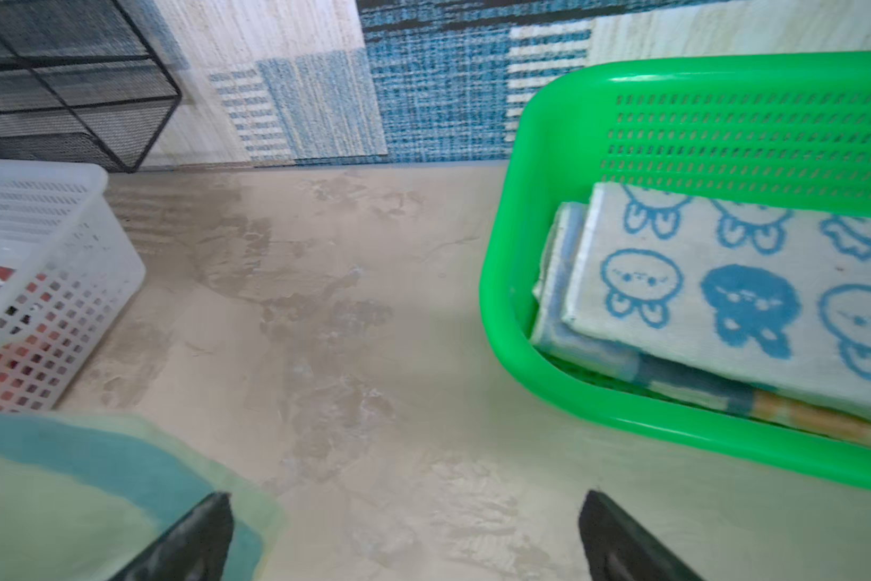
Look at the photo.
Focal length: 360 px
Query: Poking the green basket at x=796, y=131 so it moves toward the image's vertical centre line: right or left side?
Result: right
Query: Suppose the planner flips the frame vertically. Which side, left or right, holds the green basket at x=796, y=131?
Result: right
